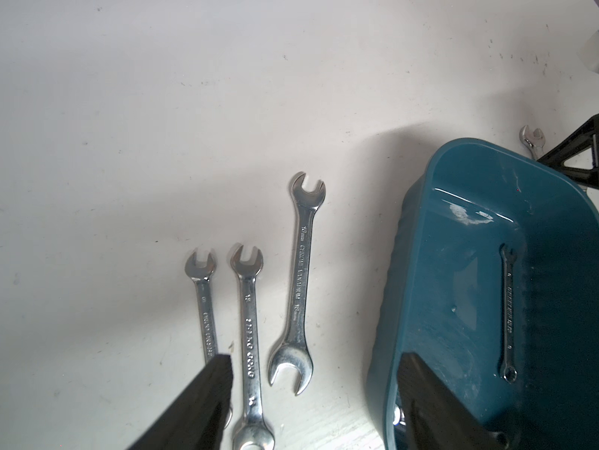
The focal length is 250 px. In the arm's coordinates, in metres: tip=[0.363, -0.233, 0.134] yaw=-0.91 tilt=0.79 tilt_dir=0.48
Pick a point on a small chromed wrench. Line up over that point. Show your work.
Small chromed wrench: at (292, 355)
Spot straight below the gripper: (291, 332)
Gap right in the picture ≈ 0.001 m
Gap up in the picture ≈ -0.016 m
Picture right, in the arm's axes = (cos(yaw), sin(yaw)) = (cos(-0.91), sin(-0.91)) = (0.614, -0.790)
Picture up, in the arm's axes = (-sin(yaw), cos(yaw)) = (0.790, 0.614)
Move = gap right × picture right + gap up × picture up = 0.001 × (0.614, -0.790) + (-0.016) × (0.790, 0.614) = (-0.012, -0.011) m
Goal = tip + move = (0.363, -0.233) + (-0.012, -0.011) = (0.351, -0.244) m
Distance to move = √((-0.012)² + (-0.011)²) = 0.016 m
Lined up before the move (within 0.02 m)? 0.016 < 0.02, so yes
